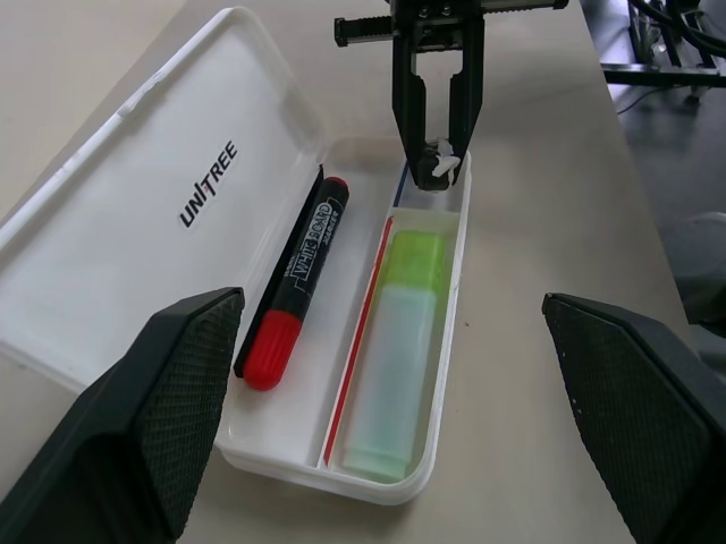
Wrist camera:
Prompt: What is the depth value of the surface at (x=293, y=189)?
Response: 247 millimeters

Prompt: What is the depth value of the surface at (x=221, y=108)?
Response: 197 millimeters

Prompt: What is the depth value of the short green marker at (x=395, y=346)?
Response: 193 millimeters

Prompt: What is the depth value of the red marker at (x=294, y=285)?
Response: 205 millimeters

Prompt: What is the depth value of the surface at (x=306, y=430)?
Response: 175 millimeters

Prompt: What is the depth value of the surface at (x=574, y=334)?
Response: 90 millimeters

